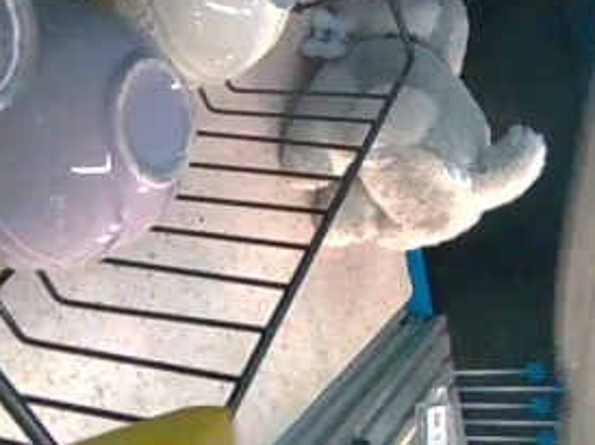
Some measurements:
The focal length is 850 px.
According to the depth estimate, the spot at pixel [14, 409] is 9.5 inches from the camera.
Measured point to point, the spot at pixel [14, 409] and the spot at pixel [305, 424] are 15.6 inches apart.
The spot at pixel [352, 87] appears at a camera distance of 23.6 inches.
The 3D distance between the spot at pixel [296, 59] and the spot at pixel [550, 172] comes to 11.2 inches.
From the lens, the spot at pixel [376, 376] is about 28.4 inches away.
